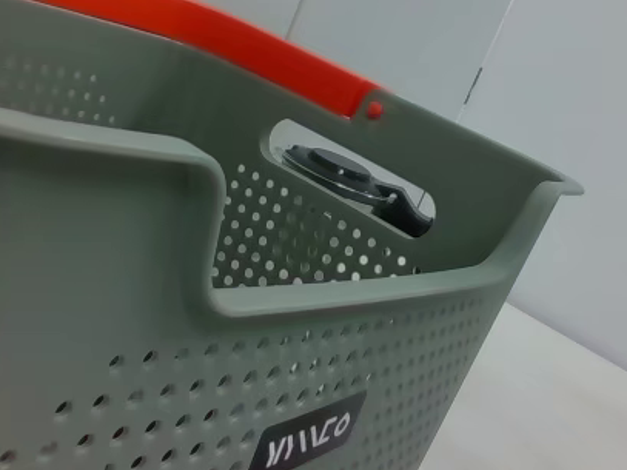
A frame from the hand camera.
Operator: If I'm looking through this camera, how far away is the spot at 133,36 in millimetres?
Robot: Somewhere near 491 mm.
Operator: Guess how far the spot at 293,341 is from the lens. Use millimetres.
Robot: Depth: 257 mm.
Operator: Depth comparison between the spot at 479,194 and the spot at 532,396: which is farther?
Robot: The spot at 532,396 is further.
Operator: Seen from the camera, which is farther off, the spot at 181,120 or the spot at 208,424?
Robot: The spot at 181,120 is further away.
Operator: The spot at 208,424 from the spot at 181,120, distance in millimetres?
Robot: Approximately 308 mm.
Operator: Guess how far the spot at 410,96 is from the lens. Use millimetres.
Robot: About 874 mm from the camera.
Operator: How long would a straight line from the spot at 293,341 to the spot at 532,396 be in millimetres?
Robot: Around 518 mm.
